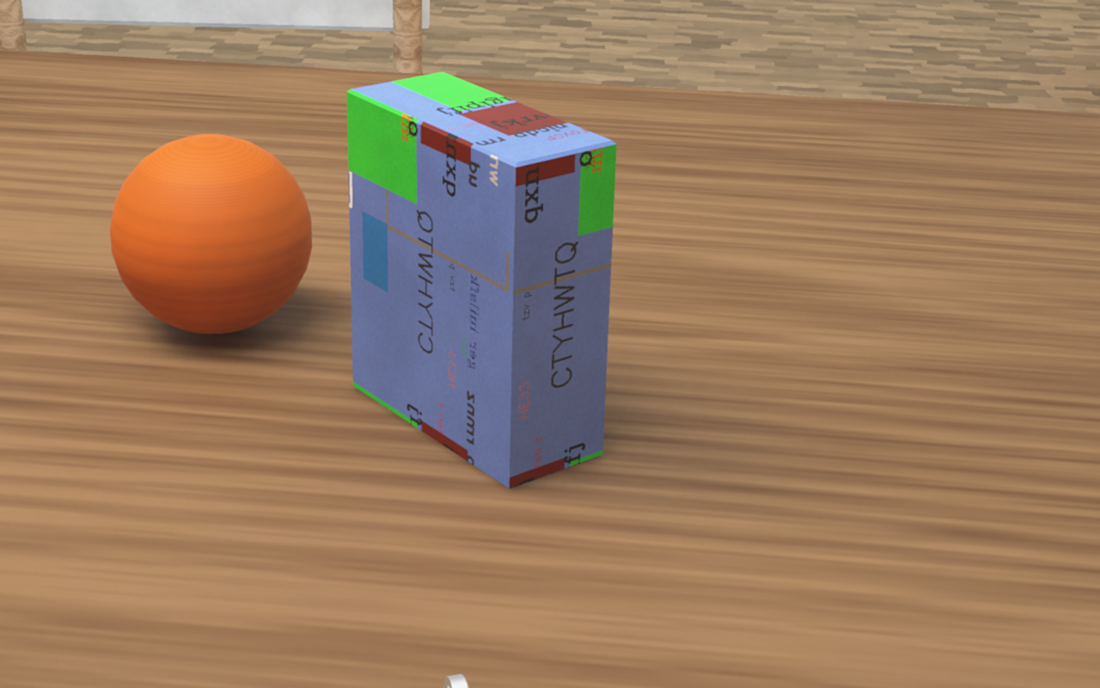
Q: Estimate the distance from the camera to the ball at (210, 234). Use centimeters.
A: 48 centimetres.
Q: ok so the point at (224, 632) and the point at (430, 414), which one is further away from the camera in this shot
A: The point at (430, 414).
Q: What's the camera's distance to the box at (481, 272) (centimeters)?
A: 42 centimetres.
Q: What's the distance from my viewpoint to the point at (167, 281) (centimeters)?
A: 49 centimetres.
